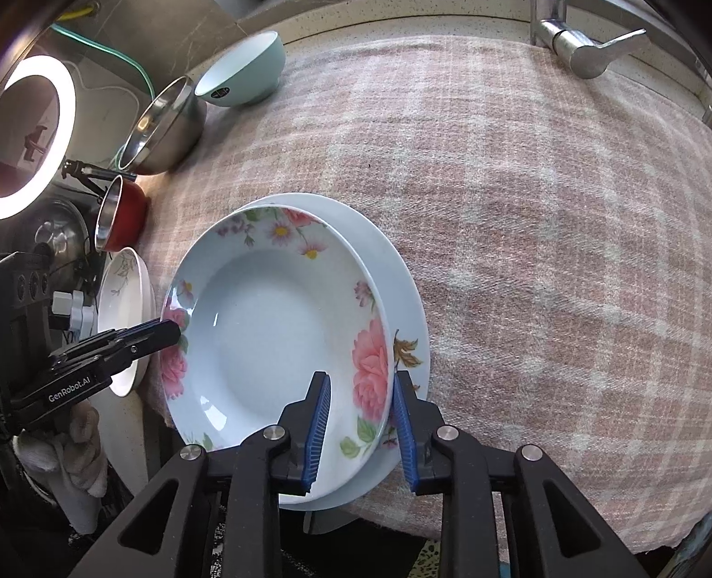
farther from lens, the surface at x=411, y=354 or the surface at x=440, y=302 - the surface at x=440, y=302
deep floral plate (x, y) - x=272, y=341
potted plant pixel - not found
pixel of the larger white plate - x=404, y=309
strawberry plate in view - nope
